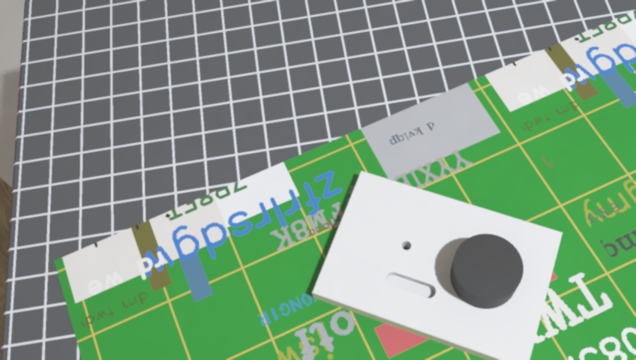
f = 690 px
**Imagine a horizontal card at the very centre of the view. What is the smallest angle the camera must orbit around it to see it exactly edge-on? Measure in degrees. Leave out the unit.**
63

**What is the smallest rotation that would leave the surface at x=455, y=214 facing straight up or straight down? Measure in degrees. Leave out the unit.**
0

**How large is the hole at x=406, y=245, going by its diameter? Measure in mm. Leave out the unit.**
5

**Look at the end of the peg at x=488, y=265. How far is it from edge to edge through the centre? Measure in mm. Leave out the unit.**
36

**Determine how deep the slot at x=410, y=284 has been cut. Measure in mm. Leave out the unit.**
5

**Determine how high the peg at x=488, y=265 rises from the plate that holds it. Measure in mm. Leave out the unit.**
18

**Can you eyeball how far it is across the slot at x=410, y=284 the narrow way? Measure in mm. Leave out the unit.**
8

